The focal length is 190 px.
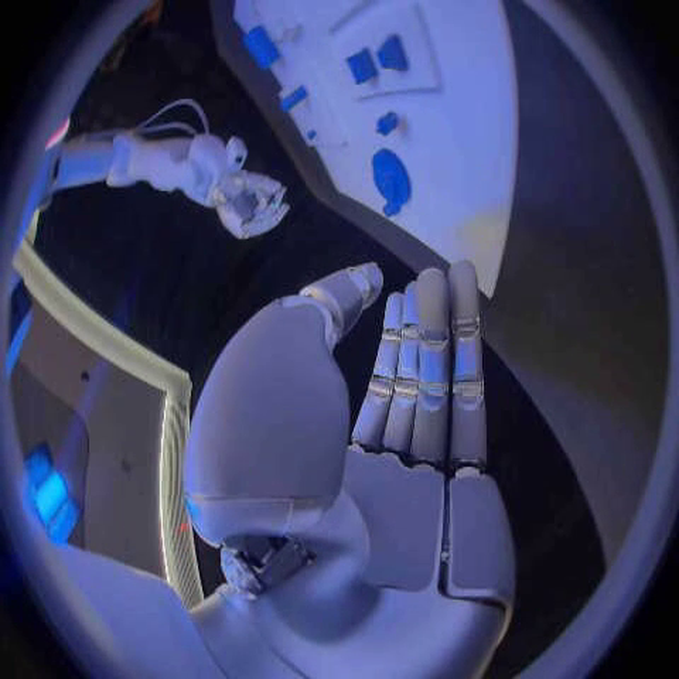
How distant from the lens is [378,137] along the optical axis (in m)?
0.163

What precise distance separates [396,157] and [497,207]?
0.114 metres

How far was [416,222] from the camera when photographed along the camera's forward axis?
0.709 feet

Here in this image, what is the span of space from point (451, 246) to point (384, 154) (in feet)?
0.372

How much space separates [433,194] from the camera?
158 mm

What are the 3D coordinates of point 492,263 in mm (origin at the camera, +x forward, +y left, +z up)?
(142, -145, 58)

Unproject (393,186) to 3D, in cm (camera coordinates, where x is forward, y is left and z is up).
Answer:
(18.6, -6.0, 14.1)

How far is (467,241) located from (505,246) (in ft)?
0.144

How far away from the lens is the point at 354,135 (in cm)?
19.2

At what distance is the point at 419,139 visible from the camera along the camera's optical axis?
0.123 metres

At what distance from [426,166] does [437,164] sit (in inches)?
0.58

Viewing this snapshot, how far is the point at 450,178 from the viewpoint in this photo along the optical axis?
0.127m

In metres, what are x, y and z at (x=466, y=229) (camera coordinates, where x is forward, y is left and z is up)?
(0.149, -0.121, 0.085)

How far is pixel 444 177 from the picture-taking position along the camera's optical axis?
5.15 inches

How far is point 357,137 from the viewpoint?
0.630 ft

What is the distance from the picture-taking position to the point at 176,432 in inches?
43.25
